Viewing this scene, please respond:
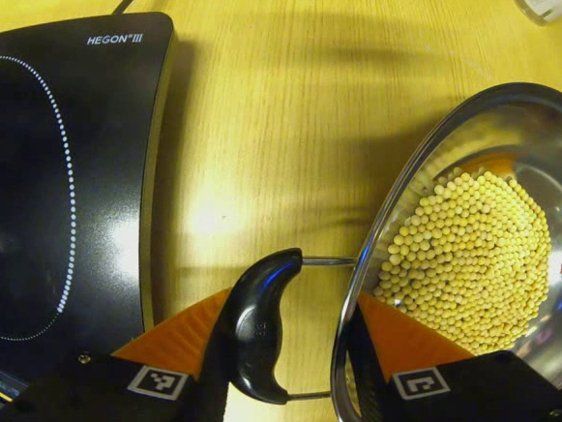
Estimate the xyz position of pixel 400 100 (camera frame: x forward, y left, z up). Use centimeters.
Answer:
(19.0, -8.4, 8.5)

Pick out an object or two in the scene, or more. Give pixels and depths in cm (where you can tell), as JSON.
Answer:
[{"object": "pale wood-grain table", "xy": [302, 36], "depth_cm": 18.3}, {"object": "shiny round steel pot", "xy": [533, 200], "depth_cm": 18.7}, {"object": "flat black glass induction cooktop", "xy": [21, 190]}]

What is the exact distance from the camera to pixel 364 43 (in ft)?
0.611

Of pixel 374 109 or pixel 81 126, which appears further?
pixel 374 109

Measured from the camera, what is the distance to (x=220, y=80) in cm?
18.0

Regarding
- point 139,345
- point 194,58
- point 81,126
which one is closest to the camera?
point 139,345

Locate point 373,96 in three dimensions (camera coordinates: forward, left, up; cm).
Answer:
(18.8, -6.3, 8.6)

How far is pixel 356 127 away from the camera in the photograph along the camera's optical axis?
188mm

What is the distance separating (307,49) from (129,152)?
14.0 cm

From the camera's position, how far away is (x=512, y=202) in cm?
18.5

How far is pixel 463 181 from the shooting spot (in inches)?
7.01

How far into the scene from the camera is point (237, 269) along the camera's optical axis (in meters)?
0.186

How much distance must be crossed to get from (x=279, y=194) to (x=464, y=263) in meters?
0.135

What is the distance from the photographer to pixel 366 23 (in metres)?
0.186

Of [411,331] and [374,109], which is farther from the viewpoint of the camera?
[374,109]

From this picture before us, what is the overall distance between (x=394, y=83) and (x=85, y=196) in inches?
8.22

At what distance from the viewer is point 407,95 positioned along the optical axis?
0.190 meters

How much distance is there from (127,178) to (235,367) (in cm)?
10.6
